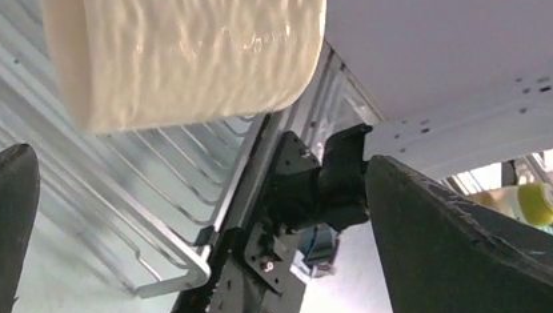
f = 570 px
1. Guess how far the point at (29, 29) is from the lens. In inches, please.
19.2 inches
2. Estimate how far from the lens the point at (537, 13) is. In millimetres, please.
778 millimetres
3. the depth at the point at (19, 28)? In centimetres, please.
47.9 centimetres
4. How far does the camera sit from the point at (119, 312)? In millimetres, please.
488 millimetres
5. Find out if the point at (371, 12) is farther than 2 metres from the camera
no
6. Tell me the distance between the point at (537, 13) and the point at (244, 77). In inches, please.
27.5 inches
